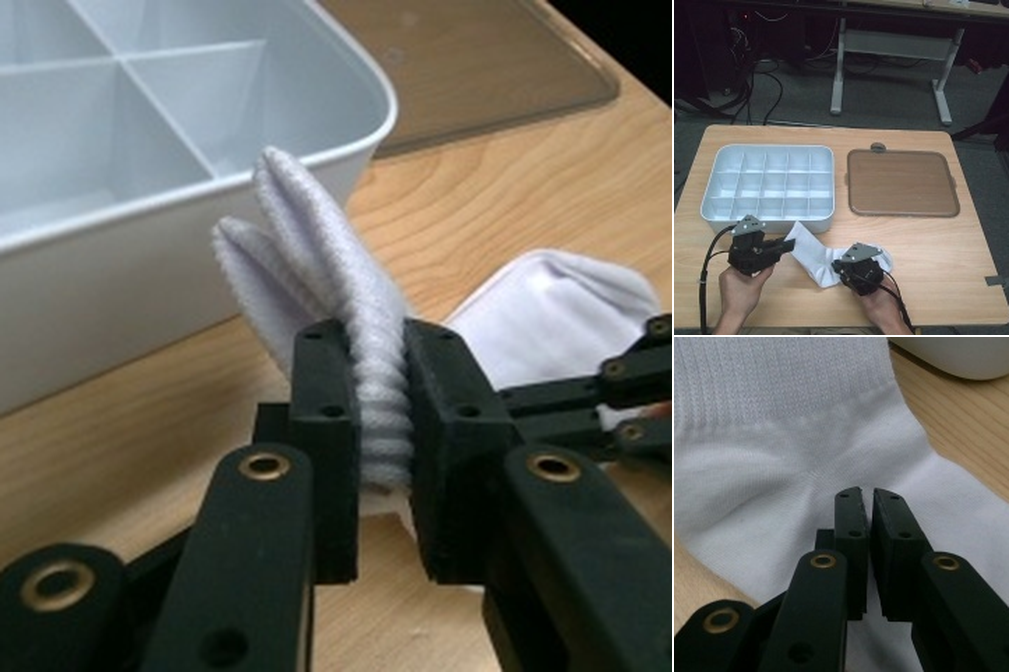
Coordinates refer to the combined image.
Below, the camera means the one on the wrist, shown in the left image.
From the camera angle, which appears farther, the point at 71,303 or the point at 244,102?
the point at 244,102

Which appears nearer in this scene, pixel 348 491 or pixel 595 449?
pixel 348 491

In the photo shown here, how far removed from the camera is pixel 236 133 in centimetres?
32.3

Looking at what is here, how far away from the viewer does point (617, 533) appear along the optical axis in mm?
62

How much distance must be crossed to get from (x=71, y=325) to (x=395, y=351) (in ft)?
0.475

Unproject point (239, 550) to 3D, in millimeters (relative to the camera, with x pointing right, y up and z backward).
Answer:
(-10, -21, -59)

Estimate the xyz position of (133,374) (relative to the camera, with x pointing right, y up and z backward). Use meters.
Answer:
(-0.090, -0.017, -0.265)

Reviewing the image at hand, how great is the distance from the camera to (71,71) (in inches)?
9.98

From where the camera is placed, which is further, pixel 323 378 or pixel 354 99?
pixel 354 99

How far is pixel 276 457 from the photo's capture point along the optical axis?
7.5 centimetres

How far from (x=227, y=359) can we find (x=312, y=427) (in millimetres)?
209

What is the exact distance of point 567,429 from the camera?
0.786ft

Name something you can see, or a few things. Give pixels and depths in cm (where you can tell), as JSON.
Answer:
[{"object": "white cotton sock", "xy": [337, 295], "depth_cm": 13.7}, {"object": "light wooden table", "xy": [42, 421]}]

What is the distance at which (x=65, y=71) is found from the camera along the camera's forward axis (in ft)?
0.827

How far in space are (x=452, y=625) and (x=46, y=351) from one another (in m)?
0.195

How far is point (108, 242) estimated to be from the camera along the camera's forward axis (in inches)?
7.39

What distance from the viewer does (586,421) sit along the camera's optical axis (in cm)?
24.1

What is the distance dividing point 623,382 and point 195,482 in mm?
178
